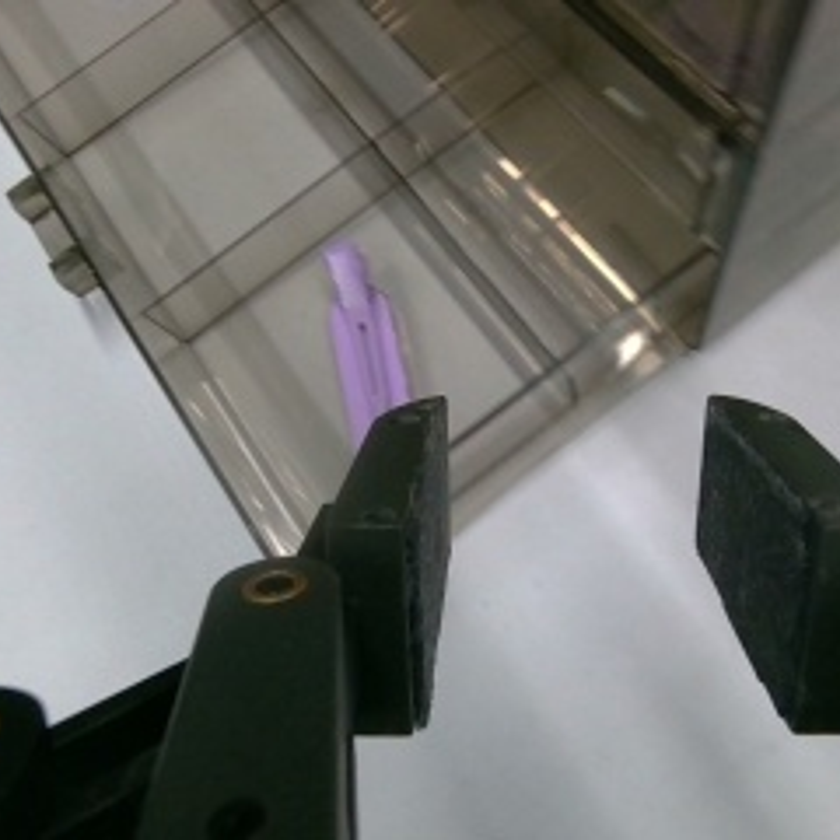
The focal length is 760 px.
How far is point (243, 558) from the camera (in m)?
0.17
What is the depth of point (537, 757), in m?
0.15
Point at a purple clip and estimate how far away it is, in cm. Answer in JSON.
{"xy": [365, 341], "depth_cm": 17.3}
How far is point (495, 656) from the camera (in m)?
0.15
